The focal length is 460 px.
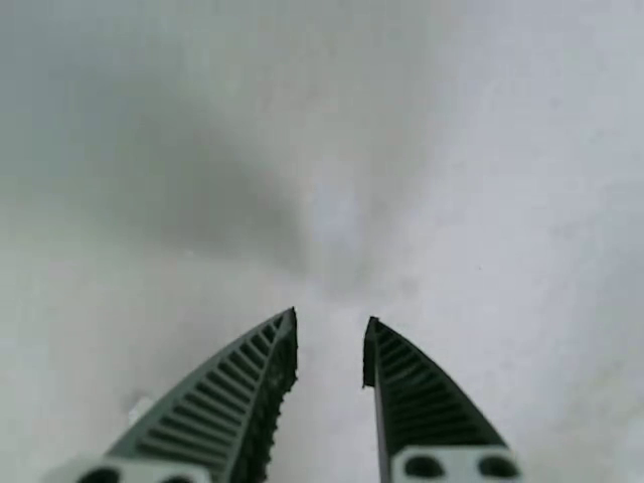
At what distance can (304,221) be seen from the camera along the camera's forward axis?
13.2 centimetres

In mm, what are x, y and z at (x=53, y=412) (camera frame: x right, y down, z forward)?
(-90, 62, 161)

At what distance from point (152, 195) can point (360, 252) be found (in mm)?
63

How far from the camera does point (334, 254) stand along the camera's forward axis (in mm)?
138

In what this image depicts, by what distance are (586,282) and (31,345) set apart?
0.180 meters

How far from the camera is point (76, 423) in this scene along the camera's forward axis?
16.2cm

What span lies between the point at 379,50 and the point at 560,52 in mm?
45

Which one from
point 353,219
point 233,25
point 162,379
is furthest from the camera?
point 162,379

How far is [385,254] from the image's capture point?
0.138 meters

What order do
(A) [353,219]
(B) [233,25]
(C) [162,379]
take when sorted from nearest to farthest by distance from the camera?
(B) [233,25]
(A) [353,219]
(C) [162,379]

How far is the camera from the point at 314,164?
125 mm

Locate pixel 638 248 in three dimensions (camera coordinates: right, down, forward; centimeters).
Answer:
(9.9, 0.4, 13.9)

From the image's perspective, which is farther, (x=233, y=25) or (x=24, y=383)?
(x=24, y=383)

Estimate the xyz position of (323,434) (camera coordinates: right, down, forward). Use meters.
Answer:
(0.004, 0.071, 0.165)

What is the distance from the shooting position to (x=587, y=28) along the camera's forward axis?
11.3 centimetres

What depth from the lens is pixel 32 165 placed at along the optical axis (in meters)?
0.128

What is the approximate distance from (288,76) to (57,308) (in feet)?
0.335

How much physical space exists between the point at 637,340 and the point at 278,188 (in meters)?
0.130

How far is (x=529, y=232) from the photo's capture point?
138 mm

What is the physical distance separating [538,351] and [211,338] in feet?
0.359

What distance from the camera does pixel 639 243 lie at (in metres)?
0.138

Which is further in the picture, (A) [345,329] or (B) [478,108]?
(A) [345,329]

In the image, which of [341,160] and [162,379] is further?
[162,379]
